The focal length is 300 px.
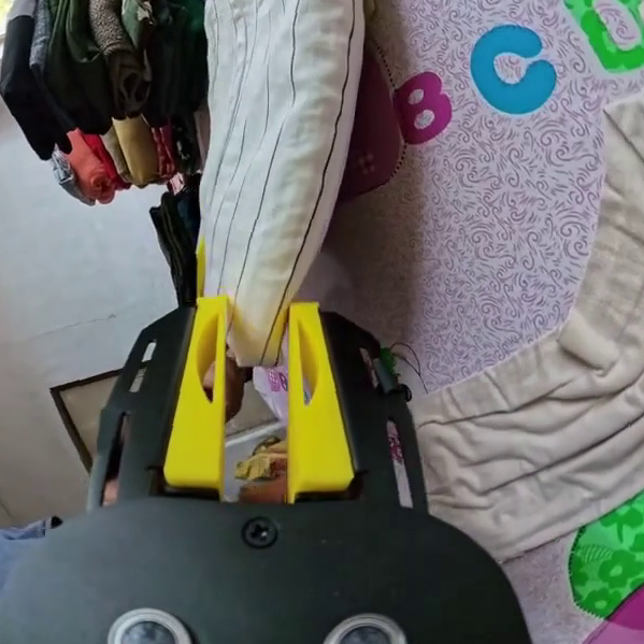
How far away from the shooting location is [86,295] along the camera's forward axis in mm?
2153

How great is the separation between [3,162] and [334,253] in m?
3.353

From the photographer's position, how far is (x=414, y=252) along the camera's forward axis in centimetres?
26.0

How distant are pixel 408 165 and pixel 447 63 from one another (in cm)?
8.9

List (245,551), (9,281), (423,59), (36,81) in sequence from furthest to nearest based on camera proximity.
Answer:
(9,281)
(36,81)
(423,59)
(245,551)

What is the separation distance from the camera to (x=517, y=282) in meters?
0.184

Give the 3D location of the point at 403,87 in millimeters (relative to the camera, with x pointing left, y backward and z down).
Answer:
(-75, -196, -181)

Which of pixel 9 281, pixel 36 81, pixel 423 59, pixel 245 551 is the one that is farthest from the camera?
pixel 9 281

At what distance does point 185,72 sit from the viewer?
0.509m

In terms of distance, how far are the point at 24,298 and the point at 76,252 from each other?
72.0 cm

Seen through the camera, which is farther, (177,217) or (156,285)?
(156,285)

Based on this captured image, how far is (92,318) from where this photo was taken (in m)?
2.218

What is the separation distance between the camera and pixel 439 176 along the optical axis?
0.685 feet

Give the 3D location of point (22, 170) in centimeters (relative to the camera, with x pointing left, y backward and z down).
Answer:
(264.1, -159.3, -136.9)

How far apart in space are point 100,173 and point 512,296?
1325 millimetres

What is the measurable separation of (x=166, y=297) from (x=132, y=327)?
16.59 inches

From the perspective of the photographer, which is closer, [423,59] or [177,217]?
[423,59]

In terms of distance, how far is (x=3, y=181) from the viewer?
59.81 inches

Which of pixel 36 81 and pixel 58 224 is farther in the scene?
pixel 58 224

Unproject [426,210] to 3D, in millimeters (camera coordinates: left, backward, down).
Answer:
(-87, -232, -87)

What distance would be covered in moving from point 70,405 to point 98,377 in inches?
18.90

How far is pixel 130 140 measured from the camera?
0.808m

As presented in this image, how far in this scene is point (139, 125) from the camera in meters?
0.780
